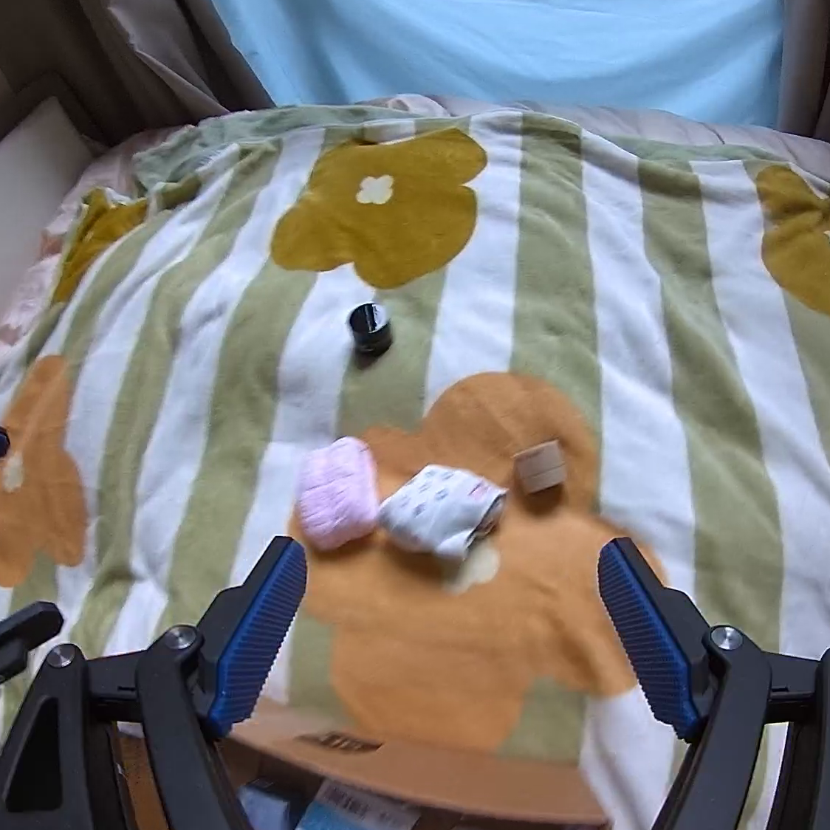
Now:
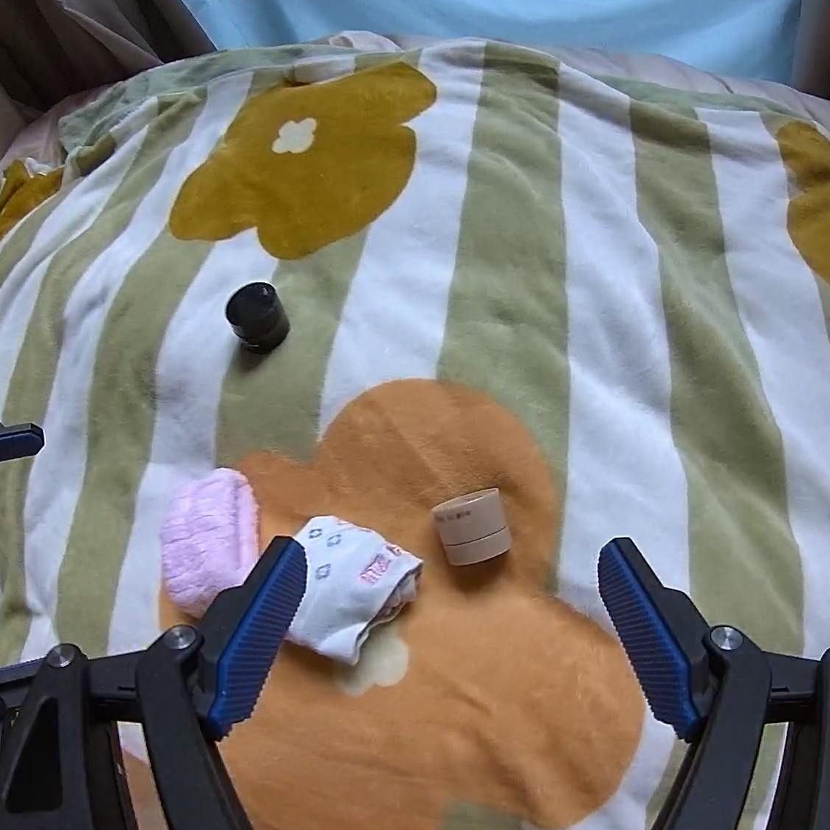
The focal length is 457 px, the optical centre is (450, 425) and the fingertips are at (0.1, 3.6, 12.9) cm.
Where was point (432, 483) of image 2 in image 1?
[509, 441]
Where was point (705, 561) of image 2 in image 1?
[702, 490]
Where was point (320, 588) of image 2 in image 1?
[439, 505]
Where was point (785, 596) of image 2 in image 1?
[764, 513]
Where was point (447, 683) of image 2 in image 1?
[527, 578]
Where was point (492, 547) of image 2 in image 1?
[556, 477]
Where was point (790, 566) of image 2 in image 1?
[767, 494]
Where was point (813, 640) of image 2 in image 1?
[792, 547]
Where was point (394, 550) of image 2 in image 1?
[488, 482]
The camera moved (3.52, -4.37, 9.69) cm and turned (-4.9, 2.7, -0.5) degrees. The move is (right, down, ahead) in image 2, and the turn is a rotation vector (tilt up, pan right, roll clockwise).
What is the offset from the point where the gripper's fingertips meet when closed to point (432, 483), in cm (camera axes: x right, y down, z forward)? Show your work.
Match in image 1: (509, 441)
Lens distortion: small
Corrected for the turn = (509, 441) rotated by (4.9, -2.7, 0.5) degrees = (487, 402)
Disparity in y = 402 − 483 = -81 px
Pixels from centre = 402 − 425 = -23 px
Depth = (focal length × move down − pixels from centre × move ahead) / disparity = (457 × (-4.37) − (-23) × 9.69) / (-81) = (-1997.09 − (-222.87)) / (-81) = -1774.22 / (-81) = 21.9 cm
Right of the camera = (x − centre x) × depth / focal length = (432 − 450) × 21.9 / 457 = -0.9 cm
Down from the camera = (y − centre y) × depth / focal length = (483 − 425) × 21.9 / 457 = 2.8 cm
From the fingertips = (right, down, depth) − fingertips = (-0.9, 2.8, 21.9) − (0.1, 3.6, 12.9) = (-1.0, -0.8, 9.0) cm
Would closing now pinch that exact spot? no
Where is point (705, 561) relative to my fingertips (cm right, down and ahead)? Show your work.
Match in image 1: (702, 490)
Lens distortion: too large to triangulate
Depth by eye ≈ 18.7 cm
Right of the camera ≈ 12.2 cm
Down from the camera ≈ 6.5 cm
From the fingertips = (right, down, depth) − fingertips = (12.2, 6.5, 18.7) − (0.1, 3.6, 12.9) = (12.1, 2.9, 5.8) cm
Would closing now pinch that exact spot? no
